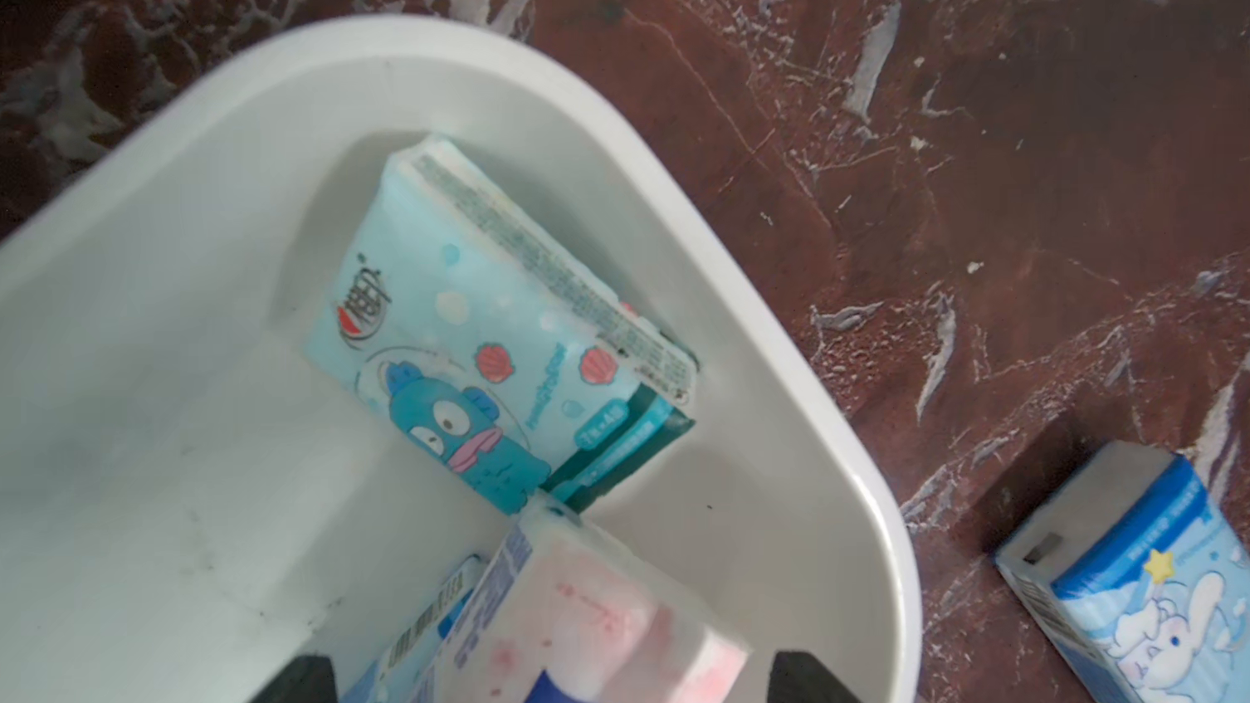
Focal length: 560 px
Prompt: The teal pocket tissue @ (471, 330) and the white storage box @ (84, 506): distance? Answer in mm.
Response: Roughly 115 millimetres in a straight line.

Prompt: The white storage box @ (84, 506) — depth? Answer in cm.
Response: Approximately 14.0 centimetres.

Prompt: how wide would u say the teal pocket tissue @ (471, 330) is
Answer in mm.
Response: It measures about 69 millimetres.

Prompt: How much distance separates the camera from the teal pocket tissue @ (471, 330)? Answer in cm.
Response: Roughly 10.6 centimetres.

